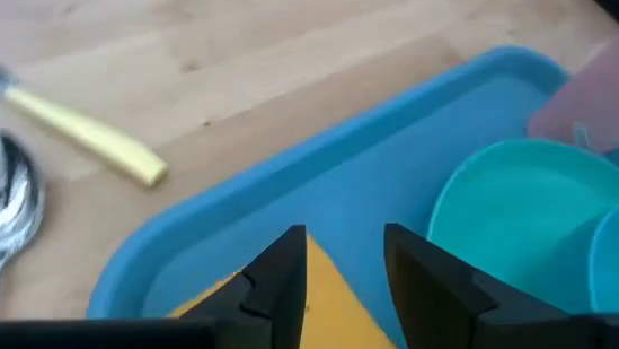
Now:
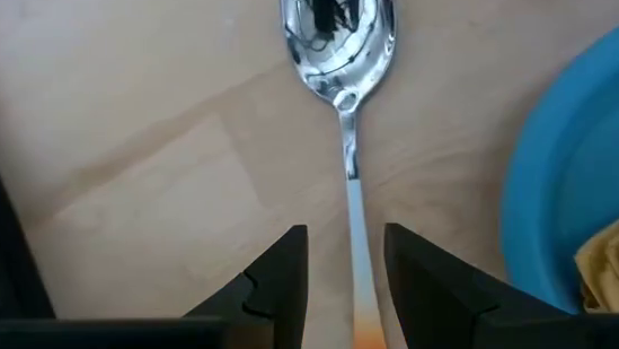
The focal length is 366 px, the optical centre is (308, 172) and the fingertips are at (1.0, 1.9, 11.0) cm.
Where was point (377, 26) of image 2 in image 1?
[24, 207]
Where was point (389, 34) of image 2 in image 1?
[33, 213]
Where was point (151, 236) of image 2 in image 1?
out of view
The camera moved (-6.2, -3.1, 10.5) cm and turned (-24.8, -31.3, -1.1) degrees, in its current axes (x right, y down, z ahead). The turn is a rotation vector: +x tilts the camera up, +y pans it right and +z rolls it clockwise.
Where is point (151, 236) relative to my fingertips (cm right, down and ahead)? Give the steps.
Match in image 1: out of view, so can't triangulate
Depth by eye ≈ 16.4 cm
Right of the camera = (x - centre x) × depth / focal length = (151 - 308) × 16.4 / 366 = -7.0 cm
Down from the camera = (y - centre y) × depth / focal length = (236 - 172) × 16.4 / 366 = 2.9 cm
Offset = (right, down, depth) - fingertips = (-7.0, 2.9, 16.4) - (1.0, 1.9, 11.0) = (-8.0, 1.0, 5.4) cm
Between the fingers? no
